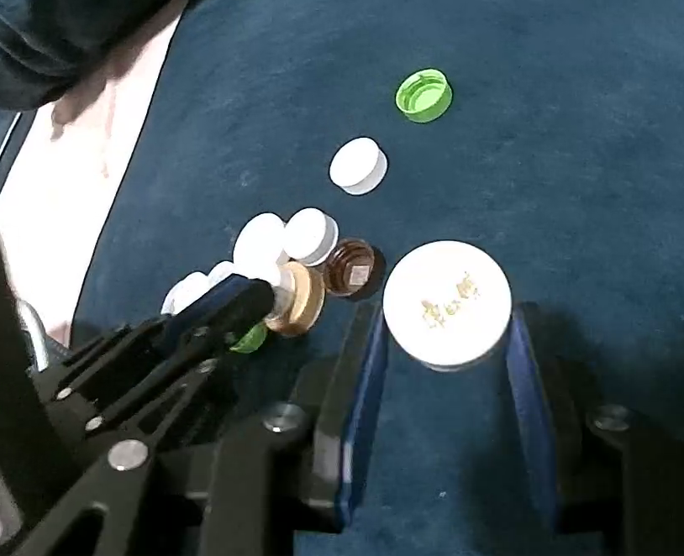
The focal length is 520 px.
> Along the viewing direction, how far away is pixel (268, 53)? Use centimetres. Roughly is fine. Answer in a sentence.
The camera sees pixel (268, 53) at a depth of 40 cm.
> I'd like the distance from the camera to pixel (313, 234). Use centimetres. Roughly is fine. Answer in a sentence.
Looking through the camera, pixel (313, 234) is about 27 cm away.
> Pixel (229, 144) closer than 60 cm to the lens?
yes
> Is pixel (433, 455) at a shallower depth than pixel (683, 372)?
no
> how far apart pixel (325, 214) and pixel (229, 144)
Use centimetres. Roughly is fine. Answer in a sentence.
Going straight from pixel (325, 214) to pixel (229, 144) covers 15 cm.
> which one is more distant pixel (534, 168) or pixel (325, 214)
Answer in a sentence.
Given pixel (534, 168) and pixel (325, 214), the farther one from the lens is pixel (325, 214).
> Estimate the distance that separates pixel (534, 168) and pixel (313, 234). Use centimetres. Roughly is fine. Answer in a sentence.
The Euclidean distance from pixel (534, 168) to pixel (313, 234) measures 12 cm.
